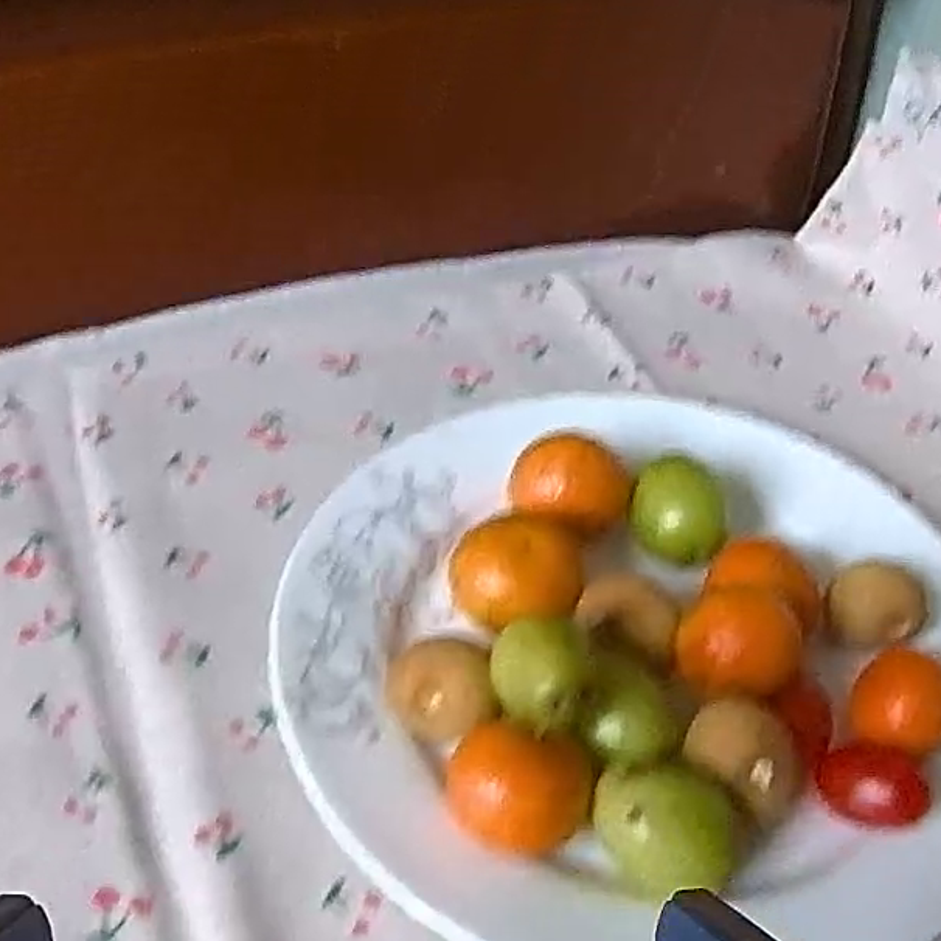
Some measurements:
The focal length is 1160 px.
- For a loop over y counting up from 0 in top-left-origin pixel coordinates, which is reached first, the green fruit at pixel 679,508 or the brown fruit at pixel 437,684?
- the green fruit
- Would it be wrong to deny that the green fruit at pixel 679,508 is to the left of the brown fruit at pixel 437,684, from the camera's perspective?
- no
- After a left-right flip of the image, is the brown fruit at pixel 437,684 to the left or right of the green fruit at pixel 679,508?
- right
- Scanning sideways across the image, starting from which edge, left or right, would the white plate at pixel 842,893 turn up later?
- left
